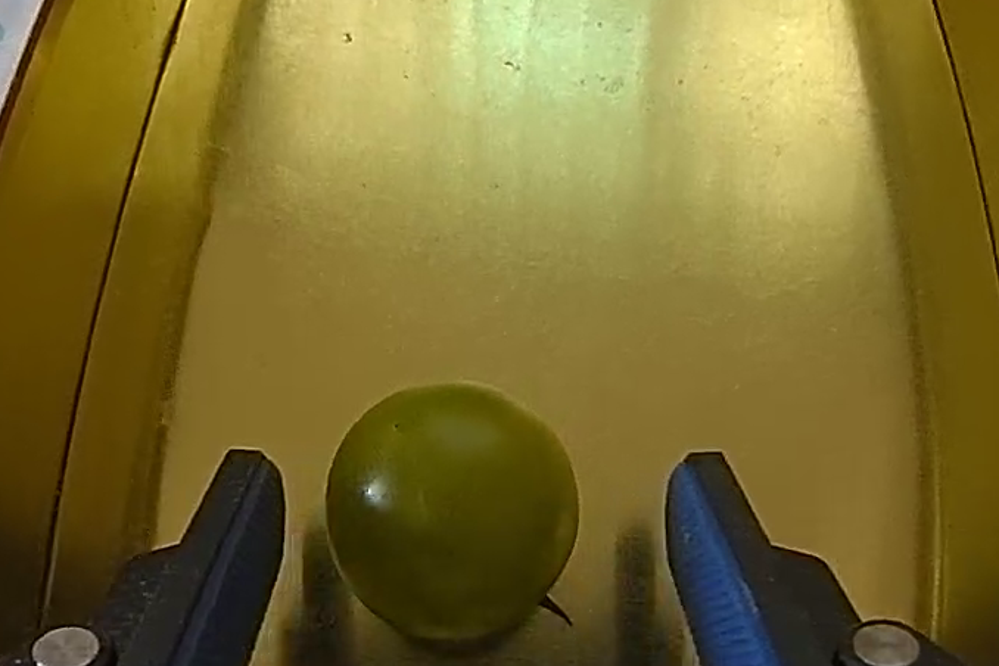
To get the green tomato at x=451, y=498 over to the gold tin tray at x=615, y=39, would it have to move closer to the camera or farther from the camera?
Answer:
farther
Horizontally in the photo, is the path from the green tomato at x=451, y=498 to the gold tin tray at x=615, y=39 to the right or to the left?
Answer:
right
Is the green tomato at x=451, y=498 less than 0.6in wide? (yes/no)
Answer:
no
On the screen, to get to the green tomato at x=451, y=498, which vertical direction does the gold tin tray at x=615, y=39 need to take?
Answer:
down
